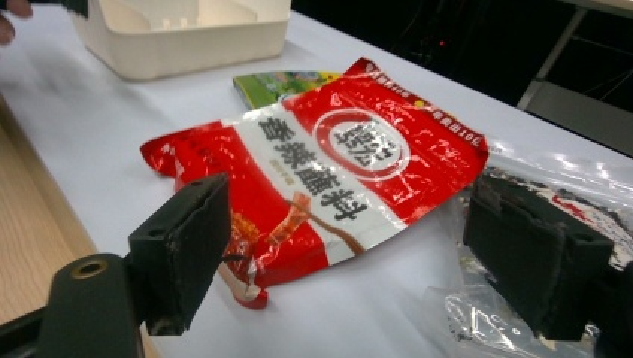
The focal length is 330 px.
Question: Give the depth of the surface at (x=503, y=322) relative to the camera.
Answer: 0.146 m

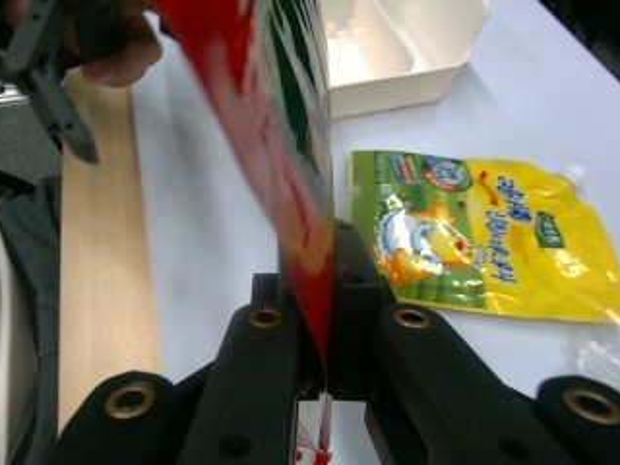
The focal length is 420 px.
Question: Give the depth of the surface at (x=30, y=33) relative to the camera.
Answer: 0.169 m

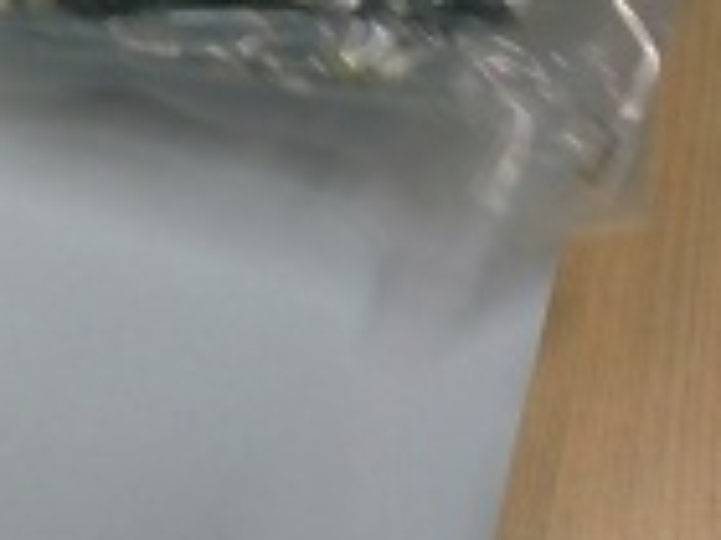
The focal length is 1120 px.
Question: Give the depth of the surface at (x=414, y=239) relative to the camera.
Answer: 0.197 m

